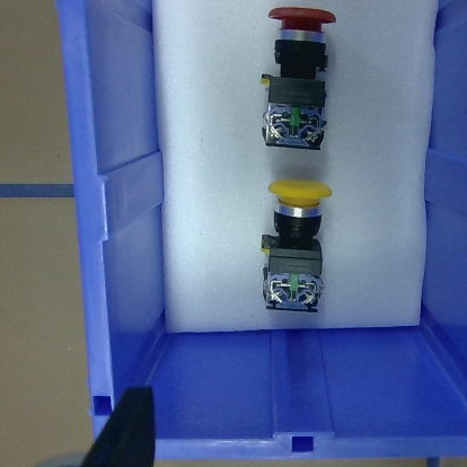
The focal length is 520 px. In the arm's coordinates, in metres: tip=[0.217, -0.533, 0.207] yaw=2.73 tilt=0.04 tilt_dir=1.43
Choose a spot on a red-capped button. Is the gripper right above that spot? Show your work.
Red-capped button: at (298, 18)
Going straight down, the gripper lands at: (297, 267)
Offset right in the image ~ 0.003 m
Offset up in the image ~ 0.142 m
Image right, in the arm's axes = (cos(yaw), sin(yaw)) = (cos(2.73), sin(2.73)) = (-0.916, 0.400)
Image up, in the arm's axes = (-sin(yaw), cos(yaw)) = (-0.400, -0.916)
Move = offset right * image right + offset up * image up = 0.003 * (-0.916, 0.400) + 0.142 * (-0.400, -0.916) = (-0.060, -0.129) m
Target = tip + move = (0.217, -0.533) + (-0.060, -0.129) = (0.157, -0.662) m
Distance to move = sqrt((-0.060)**2 + (-0.129)**2) = 0.142 m
Lined up (within 0.02 m)? 0.142 >= 0.02, so no
